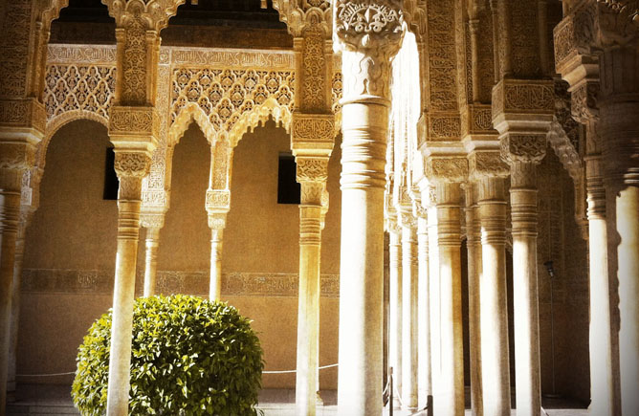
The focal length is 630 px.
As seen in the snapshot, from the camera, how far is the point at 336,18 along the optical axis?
12.6ft

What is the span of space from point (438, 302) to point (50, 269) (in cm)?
1018

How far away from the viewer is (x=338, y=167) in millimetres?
15086

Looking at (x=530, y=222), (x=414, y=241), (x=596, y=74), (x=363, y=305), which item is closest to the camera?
(x=363, y=305)

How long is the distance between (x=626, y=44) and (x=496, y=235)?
278 cm

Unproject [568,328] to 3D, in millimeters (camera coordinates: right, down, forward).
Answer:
(5020, 2428, 12758)

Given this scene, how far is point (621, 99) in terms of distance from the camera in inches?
158

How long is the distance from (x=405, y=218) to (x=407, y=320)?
174 cm

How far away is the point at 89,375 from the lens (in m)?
6.49

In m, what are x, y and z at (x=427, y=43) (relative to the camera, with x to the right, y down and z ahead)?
(1.21, -1.85, 7.11)

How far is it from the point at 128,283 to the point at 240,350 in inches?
52.9

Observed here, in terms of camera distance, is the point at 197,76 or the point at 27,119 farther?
the point at 197,76

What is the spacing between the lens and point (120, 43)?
6941 mm

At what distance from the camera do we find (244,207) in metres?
15.1

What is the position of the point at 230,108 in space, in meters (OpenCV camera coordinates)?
(-1.64, -1.82, 11.59)

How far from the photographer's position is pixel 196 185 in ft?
49.6

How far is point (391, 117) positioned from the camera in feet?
40.2

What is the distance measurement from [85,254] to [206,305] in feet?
30.6

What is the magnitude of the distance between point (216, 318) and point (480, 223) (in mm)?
3054

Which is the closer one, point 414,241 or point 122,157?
point 122,157

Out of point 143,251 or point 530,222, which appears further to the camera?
point 143,251

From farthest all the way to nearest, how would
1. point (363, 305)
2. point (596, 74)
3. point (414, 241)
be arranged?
1. point (414, 241)
2. point (596, 74)
3. point (363, 305)

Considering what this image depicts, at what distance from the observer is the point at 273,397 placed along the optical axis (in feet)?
42.9
